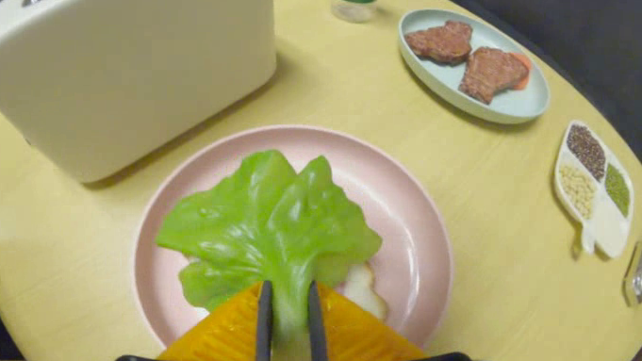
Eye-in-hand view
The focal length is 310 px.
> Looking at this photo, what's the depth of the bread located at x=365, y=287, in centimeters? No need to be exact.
~18 cm
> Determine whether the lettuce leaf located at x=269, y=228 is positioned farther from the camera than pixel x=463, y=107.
no
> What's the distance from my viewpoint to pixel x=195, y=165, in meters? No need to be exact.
~0.19 m
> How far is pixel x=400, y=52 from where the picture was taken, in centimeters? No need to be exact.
~32 cm
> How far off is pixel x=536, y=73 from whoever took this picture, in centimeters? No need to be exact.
~30 cm
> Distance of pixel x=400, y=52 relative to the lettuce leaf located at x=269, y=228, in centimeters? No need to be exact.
~29 cm
